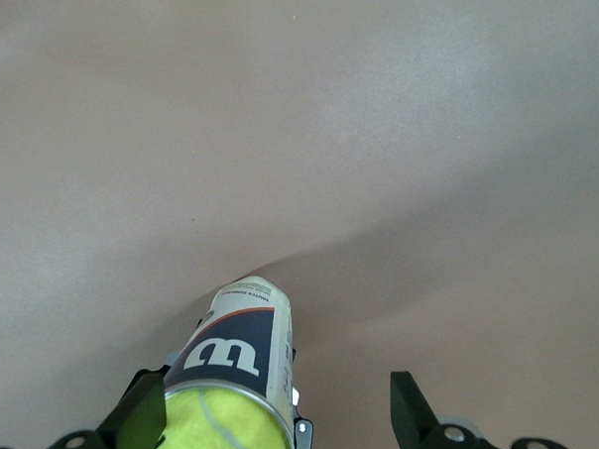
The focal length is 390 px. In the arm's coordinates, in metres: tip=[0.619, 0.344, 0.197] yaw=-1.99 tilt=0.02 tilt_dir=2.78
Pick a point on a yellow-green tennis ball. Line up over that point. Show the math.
Yellow-green tennis ball: at (218, 431)
Spot straight below the gripper: (289, 275)
Gap right in the image ~ -0.022 m
Gap up in the image ~ -0.011 m
Image right, in the arm's axes = (cos(yaw), sin(yaw)) = (cos(-1.99), sin(-1.99)) = (-0.407, -0.913)
Image up, in the arm's axes = (-sin(yaw), cos(yaw)) = (0.913, -0.407)
Move = gap right * image right + gap up * image up = -0.022 * (-0.407, -0.913) + (-0.011) * (0.913, -0.407) = (-0.001, 0.025) m
Target = tip + move = (0.619, 0.344) + (-0.001, 0.025) = (0.618, 0.369) m
Distance to move = sqrt((-0.001)**2 + 0.025**2) = 0.025 m
Lined up before moving (within 0.02 m)? 0.025 >= 0.02, so no
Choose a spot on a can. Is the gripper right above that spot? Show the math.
Can: at (238, 351)
Spot straight below the gripper: (289, 275)
Gap right in the image ~ -0.021 m
Gap up in the image ~ 0.002 m
Image right, in the arm's axes = (cos(yaw), sin(yaw)) = (cos(-1.99), sin(-1.99)) = (-0.407, -0.913)
Image up, in the arm's axes = (-sin(yaw), cos(yaw)) = (0.913, -0.407)
Move = gap right * image right + gap up * image up = -0.021 * (-0.407, -0.913) + 0.002 * (0.913, -0.407) = (0.010, 0.018) m
Target = tip + move = (0.619, 0.344) + (0.010, 0.018) = (0.629, 0.362) m
Distance to move = sqrt(0.010**2 + 0.018**2) = 0.021 m
Lined up (within 0.02 m)? 0.021 >= 0.02, so no
